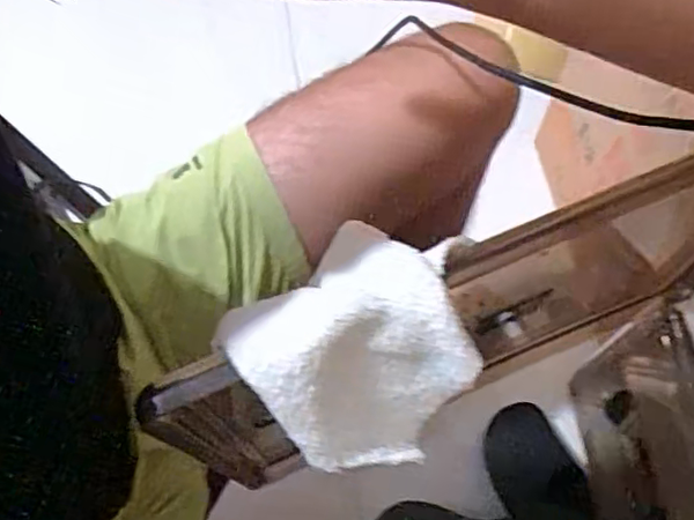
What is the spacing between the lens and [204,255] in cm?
53.4

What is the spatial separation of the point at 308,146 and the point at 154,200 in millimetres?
131

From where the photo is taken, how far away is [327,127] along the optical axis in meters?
0.536

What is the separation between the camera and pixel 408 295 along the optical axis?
26.9cm

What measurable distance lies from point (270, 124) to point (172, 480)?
0.910 feet

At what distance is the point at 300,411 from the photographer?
269 millimetres

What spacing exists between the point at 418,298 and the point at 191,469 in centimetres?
33.1

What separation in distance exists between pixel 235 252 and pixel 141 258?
0.242 feet

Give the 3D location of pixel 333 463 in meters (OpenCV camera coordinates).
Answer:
(-0.005, 0.082, 0.281)

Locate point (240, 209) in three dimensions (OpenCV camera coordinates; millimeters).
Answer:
(-81, -38, 528)

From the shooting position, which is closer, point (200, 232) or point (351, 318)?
point (351, 318)

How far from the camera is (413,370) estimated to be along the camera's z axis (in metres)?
0.287

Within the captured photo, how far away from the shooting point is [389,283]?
270mm

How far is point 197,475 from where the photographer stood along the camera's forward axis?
1.764 feet

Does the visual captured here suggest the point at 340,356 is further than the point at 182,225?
No

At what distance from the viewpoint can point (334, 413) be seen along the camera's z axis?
0.277 m

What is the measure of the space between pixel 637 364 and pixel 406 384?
22.61 inches

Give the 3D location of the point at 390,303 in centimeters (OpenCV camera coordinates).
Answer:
(1.6, 1.6, 26.7)

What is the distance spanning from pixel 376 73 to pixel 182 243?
0.200m

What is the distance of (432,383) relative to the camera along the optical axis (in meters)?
0.289

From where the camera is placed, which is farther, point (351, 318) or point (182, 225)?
point (182, 225)
